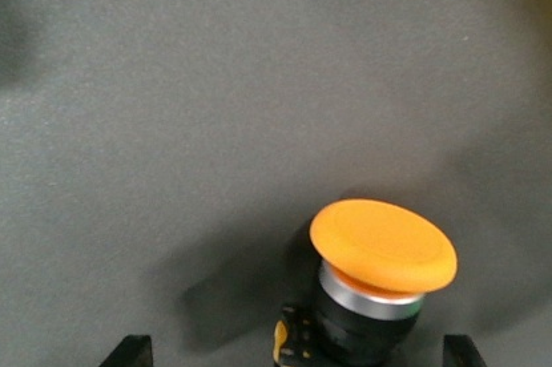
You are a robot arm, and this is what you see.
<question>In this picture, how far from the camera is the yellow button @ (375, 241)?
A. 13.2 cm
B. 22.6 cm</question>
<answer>A. 13.2 cm</answer>
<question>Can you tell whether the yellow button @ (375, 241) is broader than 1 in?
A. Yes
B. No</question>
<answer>A. Yes</answer>
